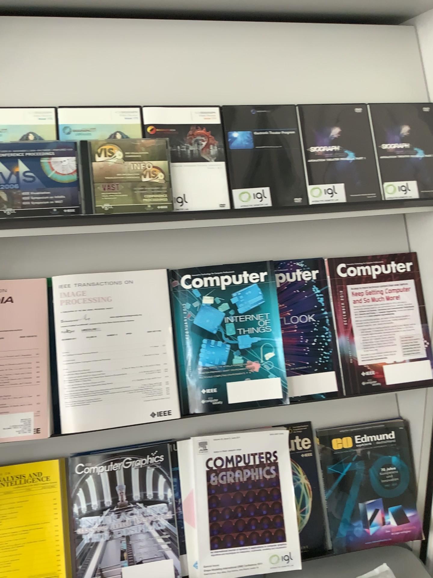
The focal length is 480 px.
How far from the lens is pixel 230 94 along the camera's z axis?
2.83 feet

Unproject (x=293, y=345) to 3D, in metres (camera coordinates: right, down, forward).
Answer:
(0.15, 0.12, 0.94)

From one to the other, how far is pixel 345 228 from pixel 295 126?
0.86 feet

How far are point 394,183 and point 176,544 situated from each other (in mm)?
828

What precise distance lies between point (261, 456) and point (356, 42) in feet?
2.80

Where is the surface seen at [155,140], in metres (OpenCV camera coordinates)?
(-0.10, -0.24, 0.80)

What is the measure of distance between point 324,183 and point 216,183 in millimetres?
195

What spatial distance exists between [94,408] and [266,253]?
44 centimetres

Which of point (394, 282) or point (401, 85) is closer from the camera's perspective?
point (401, 85)

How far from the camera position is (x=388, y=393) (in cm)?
108

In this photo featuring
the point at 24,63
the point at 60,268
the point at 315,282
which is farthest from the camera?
the point at 315,282

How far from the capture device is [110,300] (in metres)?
0.88

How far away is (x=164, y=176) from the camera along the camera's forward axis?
2.61 feet

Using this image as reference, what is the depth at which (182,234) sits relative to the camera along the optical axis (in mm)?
956

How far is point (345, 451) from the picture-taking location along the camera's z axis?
41.9 inches

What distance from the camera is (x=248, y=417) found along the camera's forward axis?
105 cm

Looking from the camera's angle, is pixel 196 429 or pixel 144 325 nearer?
pixel 144 325

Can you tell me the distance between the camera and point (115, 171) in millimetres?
776

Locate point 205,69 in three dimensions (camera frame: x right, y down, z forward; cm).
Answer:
(-2, -38, 86)

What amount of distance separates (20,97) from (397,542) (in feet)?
3.90

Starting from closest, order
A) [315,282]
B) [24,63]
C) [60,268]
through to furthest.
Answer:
[24,63]
[60,268]
[315,282]

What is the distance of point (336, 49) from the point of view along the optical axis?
0.92 meters

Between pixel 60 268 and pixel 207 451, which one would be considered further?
pixel 207 451
